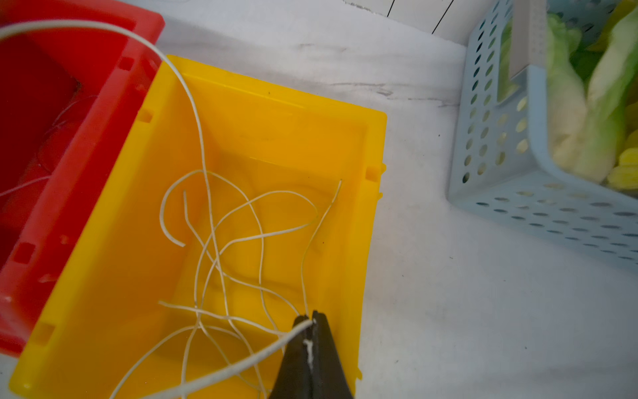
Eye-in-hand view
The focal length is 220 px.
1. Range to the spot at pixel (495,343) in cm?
I'd say 17.0 centimeters.
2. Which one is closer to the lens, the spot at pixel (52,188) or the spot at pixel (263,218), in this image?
Going with the spot at pixel (52,188).
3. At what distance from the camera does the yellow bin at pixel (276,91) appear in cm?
About 11.5 centimeters.
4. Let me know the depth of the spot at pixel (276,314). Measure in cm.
The spot at pixel (276,314) sits about 15.9 centimeters away.
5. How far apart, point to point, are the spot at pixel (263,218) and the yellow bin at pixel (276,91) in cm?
Straight line: 9.1 centimeters.
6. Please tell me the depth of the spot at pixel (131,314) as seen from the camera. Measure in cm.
That's 12.0 centimeters.
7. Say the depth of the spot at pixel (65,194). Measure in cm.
I'd estimate 9.3 centimeters.
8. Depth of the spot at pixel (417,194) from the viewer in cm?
Estimated at 19.4 centimeters.
